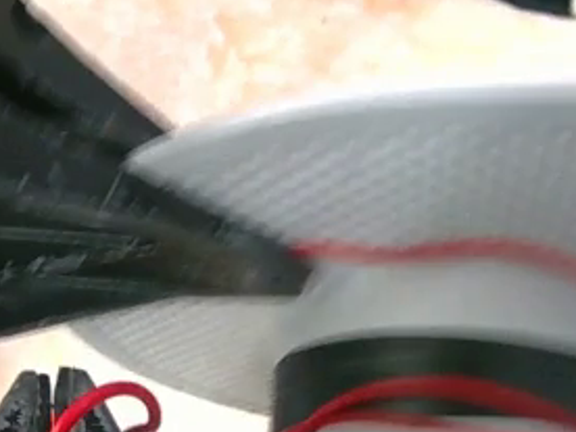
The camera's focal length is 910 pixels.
The real-world distance between the spot at 226,61 and the spot at 433,105 is approximately 44.2 centimeters.
Out of the spot at 21,293 and the spot at 226,61, closest to the camera is the spot at 21,293.
The spot at 433,105 lies at roughly 14.8 centimeters from the camera.
Out of the spot at 545,355 and the spot at 186,15, closest to the camera is the spot at 545,355.
The estimated depth of the spot at 228,316 from the camera is 20.6 centimeters.
The image puts the spot at 355,165 at a depth of 16.4 centimeters.
distance from the spot at 355,165 to the spot at 545,355 is roughly 5.8 centimeters
Measured point to point, the spot at 228,316 and the spot at 186,15 are 43.3 centimeters apart.
